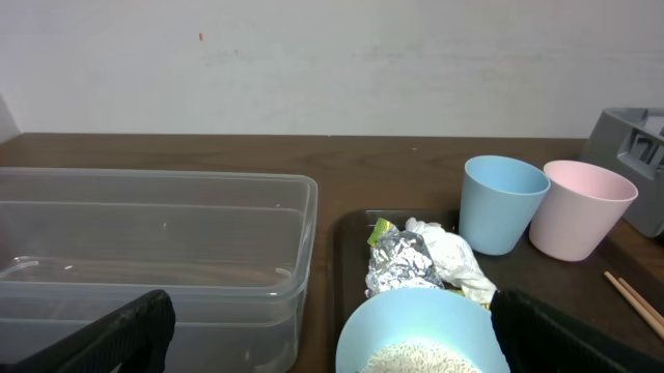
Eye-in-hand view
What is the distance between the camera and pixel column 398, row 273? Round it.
~29cm.

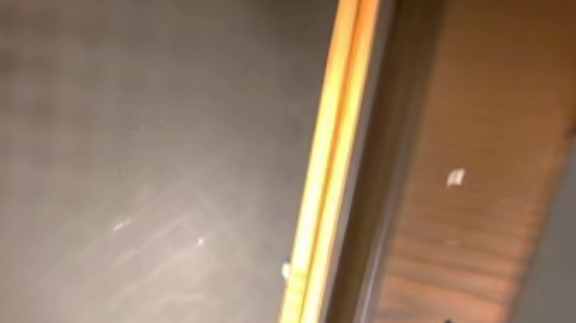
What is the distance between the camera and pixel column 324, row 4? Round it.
~20cm.

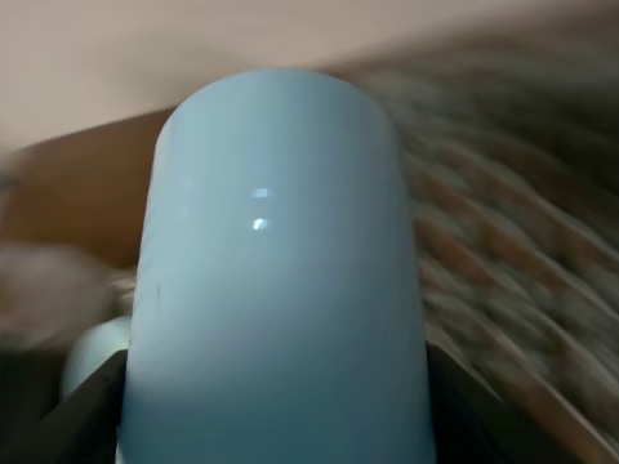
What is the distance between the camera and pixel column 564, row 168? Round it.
~39cm.

